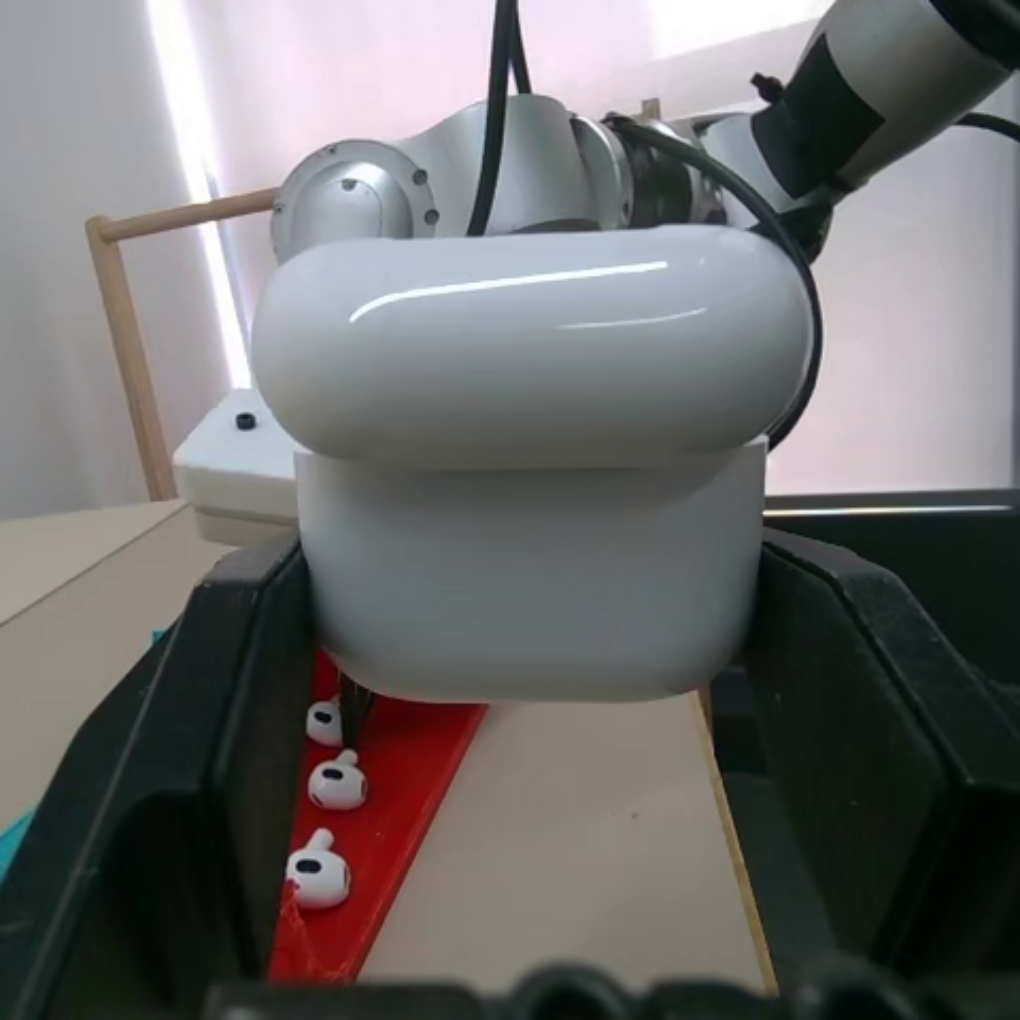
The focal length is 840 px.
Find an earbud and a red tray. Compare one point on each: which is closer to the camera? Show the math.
Earbud: at (321, 880), depth ~ 21.3 cm
Red tray: at (411, 749), depth ~ 28.8 cm
Comparison: 21.3 < 28.8
Answer: earbud
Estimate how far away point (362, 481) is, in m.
0.084
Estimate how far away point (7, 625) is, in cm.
50.5
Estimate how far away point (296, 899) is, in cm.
21.0
